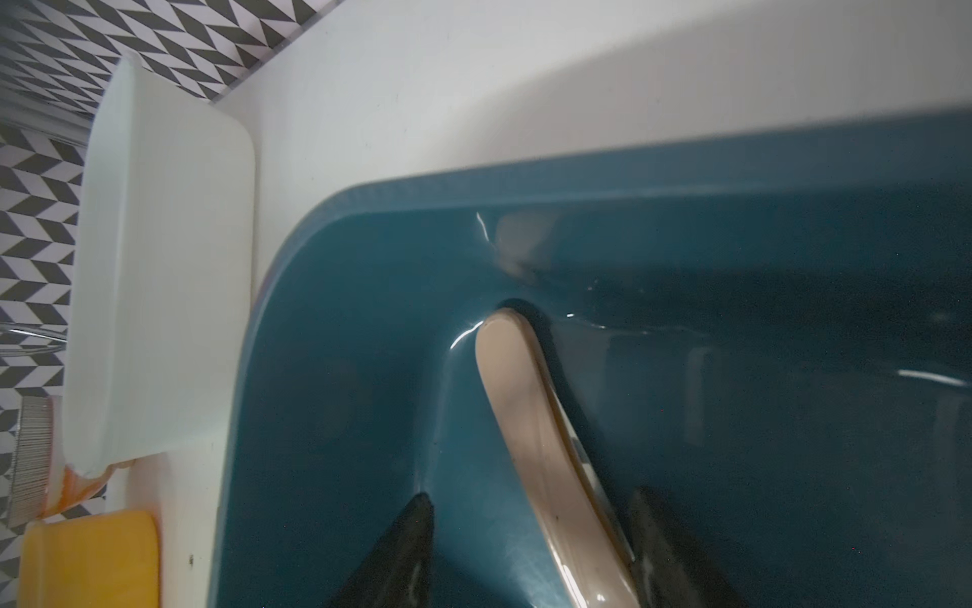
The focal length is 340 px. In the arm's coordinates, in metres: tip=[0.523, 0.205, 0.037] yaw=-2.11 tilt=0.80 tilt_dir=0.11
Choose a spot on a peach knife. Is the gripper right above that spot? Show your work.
Peach knife: at (526, 420)
Where the gripper would land: (525, 503)
Offset right in the image ≈ 0.000 m
Offset up in the image ≈ 0.021 m
Image right, in the arm's axes = (cos(yaw), sin(yaw)) = (cos(-2.11), sin(-2.11)) = (-0.513, -0.858)
Image up, in the arm's axes = (-sin(yaw), cos(yaw)) = (0.858, -0.513)
Move = offset right * image right + offset up * image up = 0.000 * (-0.513, -0.858) + 0.021 * (0.858, -0.513) = (0.018, -0.011) m
Target = tip + move = (0.523, 0.205) + (0.018, -0.011) = (0.541, 0.194) m
Length of the move = sqrt(0.018^2 + (-0.011)^2) = 0.021 m
Lined up (within 0.02 m)? 0.021 >= 0.02, so no
